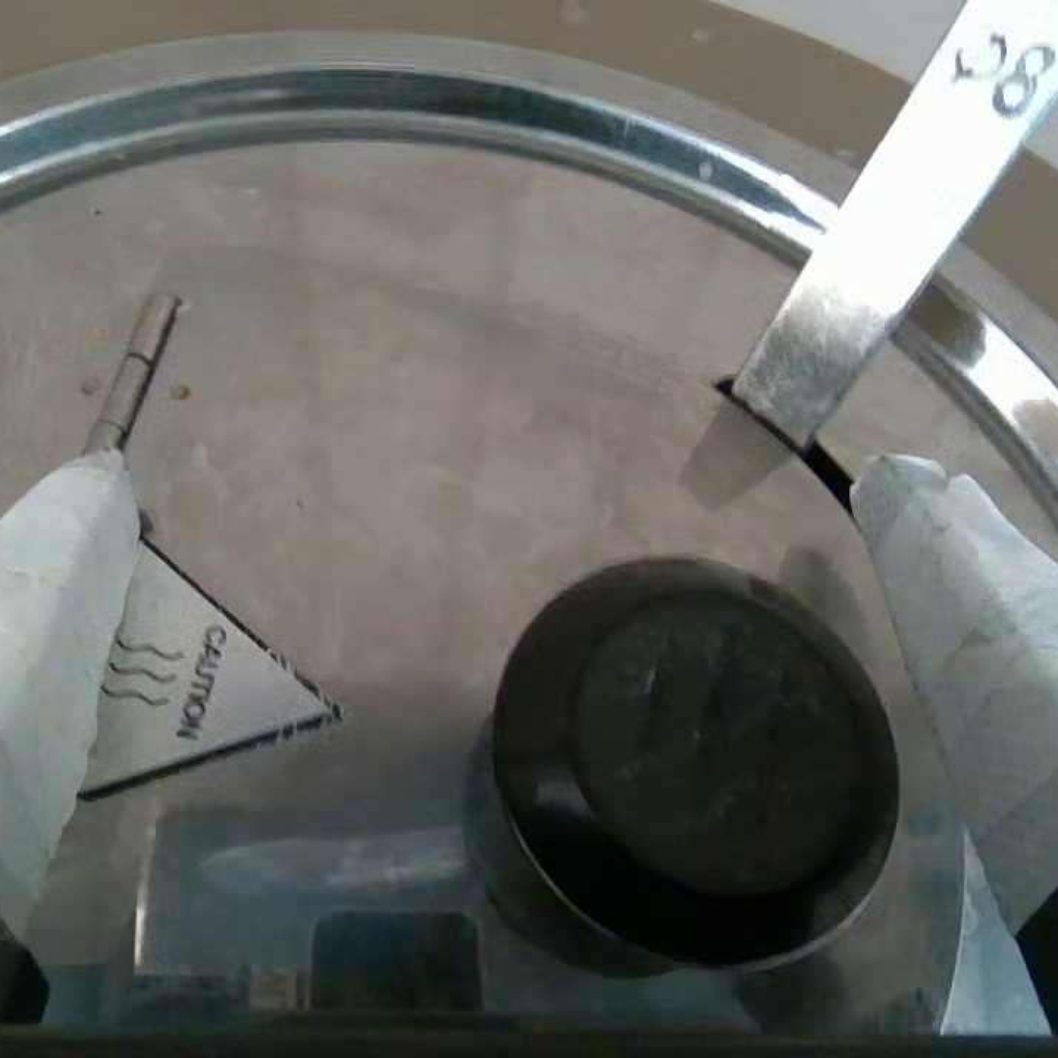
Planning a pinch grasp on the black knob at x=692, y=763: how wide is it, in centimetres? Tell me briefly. The real-world width of the black knob at x=692, y=763 is close to 4.4 cm.
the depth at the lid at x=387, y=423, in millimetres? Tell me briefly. In camera coordinates, the lid at x=387, y=423 has a depth of 144 mm.
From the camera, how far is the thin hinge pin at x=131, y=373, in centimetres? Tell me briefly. In camera coordinates, the thin hinge pin at x=131, y=373 has a depth of 14.6 cm.
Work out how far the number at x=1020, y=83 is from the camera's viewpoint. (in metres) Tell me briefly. The number at x=1020, y=83 sits 0.115 m from the camera.
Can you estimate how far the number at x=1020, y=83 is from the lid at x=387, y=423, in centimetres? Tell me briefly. The number at x=1020, y=83 lies at a distance from the lid at x=387, y=423 of about 9.2 cm.
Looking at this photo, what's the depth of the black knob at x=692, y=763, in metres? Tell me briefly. Measured from the camera, the black knob at x=692, y=763 is 0.099 m away.
